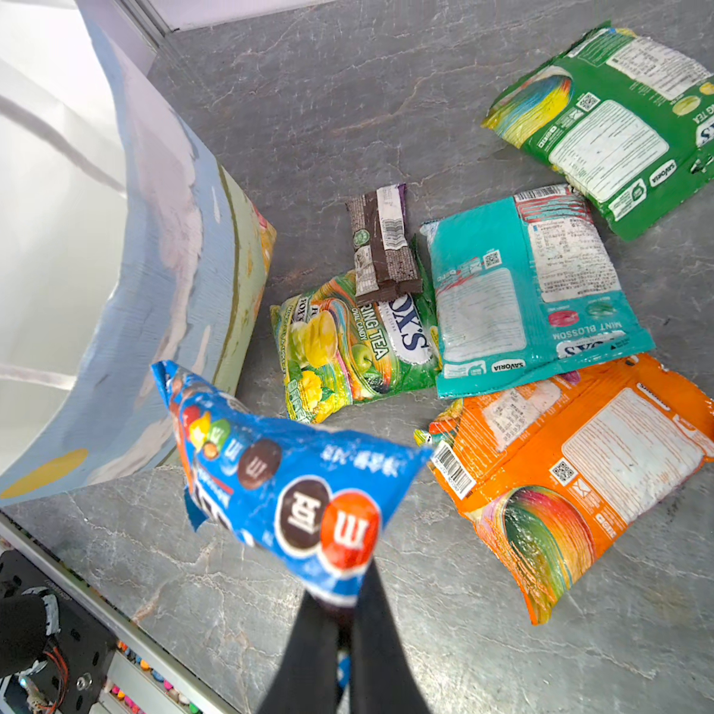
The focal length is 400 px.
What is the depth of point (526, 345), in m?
0.27
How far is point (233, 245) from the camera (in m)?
0.26
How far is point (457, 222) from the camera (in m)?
0.33
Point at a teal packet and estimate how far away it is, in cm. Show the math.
Pixel: (534, 310)
Edges: (500, 201), (548, 377)
Span in the image = sqrt((548 - 500)^2 + (377 - 201)^2) = 182 px
True span: about 13.4 cm
Distance = focal length * true span / span in the image = 400 * 13.4 / 182 = 29.5 cm
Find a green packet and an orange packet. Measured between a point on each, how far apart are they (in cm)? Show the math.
Green packet: pixel (622, 112), depth: about 29.7 cm
Orange packet: pixel (558, 457), depth: about 24.9 cm
Gap across the image: about 23.8 cm
Depth gap = 29.7 - 24.9 = 4.8 cm
Distance = sqrt(gap across the image^2 + depth gap^2) = sqrt(23.8^2 + 4.8^2) = 24.3 cm
